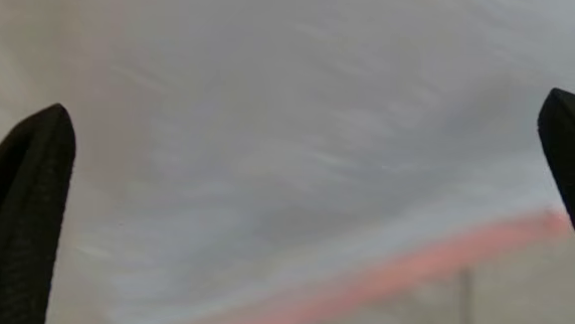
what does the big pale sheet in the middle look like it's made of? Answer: thin translucent plastic, by the look of it
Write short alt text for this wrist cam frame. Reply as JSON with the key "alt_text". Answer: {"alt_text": "Blurry close-up of a pale, shiny surface with a reddish band along one edge, seen between two dark gripper fingers"}
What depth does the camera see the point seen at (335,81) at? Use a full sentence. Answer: The picture puts the point seen at (335,81) at a depth of 22.8 cm.
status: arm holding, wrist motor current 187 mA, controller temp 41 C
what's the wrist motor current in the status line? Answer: 187 mA
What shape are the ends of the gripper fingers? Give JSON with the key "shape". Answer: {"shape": "tapered, with slightly rounded points"}
